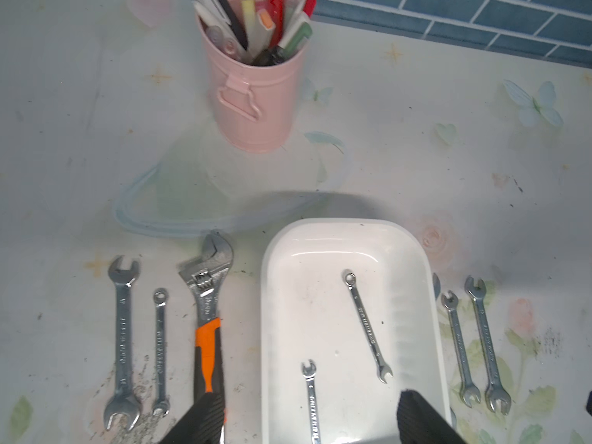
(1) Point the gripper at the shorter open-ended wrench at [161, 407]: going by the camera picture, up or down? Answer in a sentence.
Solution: It's down.
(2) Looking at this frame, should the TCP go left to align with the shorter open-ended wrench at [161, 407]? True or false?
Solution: true
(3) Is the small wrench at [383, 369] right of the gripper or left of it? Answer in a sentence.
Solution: For the small wrench at [383, 369], it's right.
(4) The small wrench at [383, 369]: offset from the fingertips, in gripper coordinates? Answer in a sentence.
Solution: Move the gripper 8.1 cm to the right, 15.9 cm down and 13.6 cm forward.
